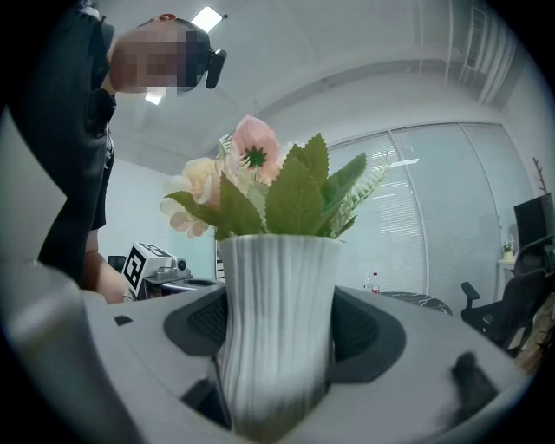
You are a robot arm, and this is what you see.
Input: Quick sanity check: the white ribbed vase at 277,321 more than 2.3 cm out from the camera? Reply YES or NO.
Output: YES
Input: Compute the depth of pixel 158,204 in camera coordinates. Report lengths in centimetres.
Output: 187
Input: Which one is deeper in the image, pixel 162,244 or pixel 399,225?
Output: pixel 162,244
Input: If I'm looking through this camera, how far away is pixel 329,149? Report lengths in centimetres.
Output: 150
Input: Check which of pixel 368,113 and pixel 189,146 is farther from the camera.
Output: pixel 189,146
Input: I want to know how far pixel 198,255 is from the camera. Report lengths in centimetres.
Output: 228
